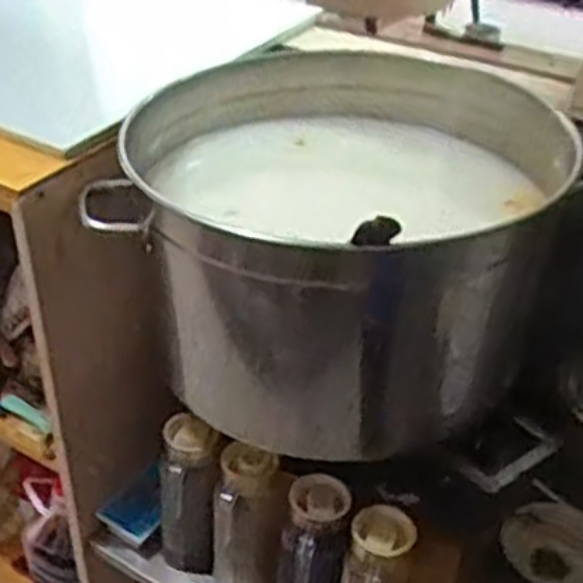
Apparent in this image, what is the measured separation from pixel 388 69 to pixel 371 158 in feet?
0.425

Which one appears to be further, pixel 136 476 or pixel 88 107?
pixel 88 107

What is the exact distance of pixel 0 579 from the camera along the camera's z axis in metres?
1.518

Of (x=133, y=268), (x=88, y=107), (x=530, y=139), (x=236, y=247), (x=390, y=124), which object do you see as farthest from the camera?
(x=88, y=107)

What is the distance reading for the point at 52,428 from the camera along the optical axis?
113.3cm

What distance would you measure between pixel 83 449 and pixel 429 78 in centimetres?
66.5

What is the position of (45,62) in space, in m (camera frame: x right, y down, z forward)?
(-0.427, -0.396, 1.535)

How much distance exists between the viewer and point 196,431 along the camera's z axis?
42.31 inches

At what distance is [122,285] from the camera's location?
0.987 meters

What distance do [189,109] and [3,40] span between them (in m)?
0.510

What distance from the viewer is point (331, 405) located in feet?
3.534

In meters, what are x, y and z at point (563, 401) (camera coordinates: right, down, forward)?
(0.372, 0.151, 1.208)

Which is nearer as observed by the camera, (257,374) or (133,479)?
(257,374)

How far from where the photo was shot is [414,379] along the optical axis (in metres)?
1.071

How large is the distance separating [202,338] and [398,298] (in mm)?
224

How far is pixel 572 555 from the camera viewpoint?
1.206 meters

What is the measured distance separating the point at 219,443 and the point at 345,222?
36.4 cm

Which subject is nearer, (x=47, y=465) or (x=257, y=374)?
(x=257, y=374)

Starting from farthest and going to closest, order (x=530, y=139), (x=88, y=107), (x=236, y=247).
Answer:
(x=88, y=107)
(x=530, y=139)
(x=236, y=247)

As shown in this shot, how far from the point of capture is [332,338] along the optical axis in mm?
1013

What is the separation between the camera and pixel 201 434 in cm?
107.5

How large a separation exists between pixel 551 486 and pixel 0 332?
877mm

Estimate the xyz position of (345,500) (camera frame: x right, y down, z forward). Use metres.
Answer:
(0.066, 0.256, 1.070)
